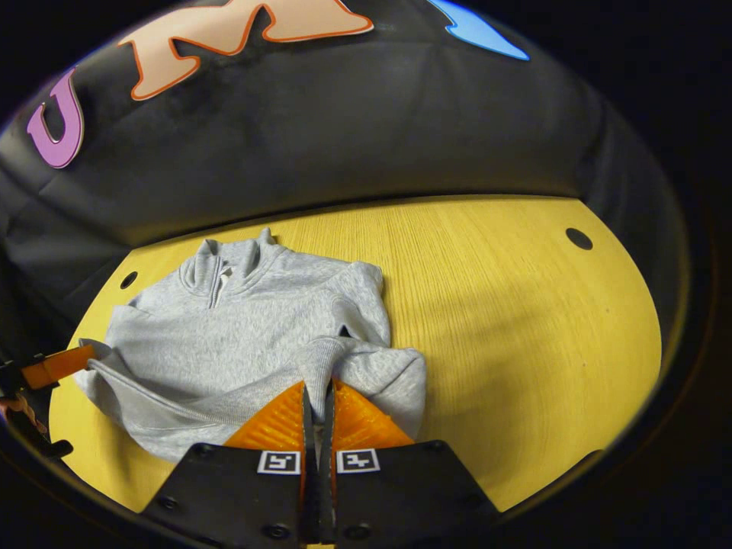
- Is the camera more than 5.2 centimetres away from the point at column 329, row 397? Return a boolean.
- True
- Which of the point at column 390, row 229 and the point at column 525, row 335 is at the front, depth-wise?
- The point at column 525, row 335
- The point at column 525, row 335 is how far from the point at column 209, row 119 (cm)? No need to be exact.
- 48 centimetres
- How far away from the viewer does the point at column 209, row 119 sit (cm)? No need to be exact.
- 23 centimetres
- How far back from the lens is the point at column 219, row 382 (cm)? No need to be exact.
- 17 centimetres
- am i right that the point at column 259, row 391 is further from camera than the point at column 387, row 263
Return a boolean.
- False
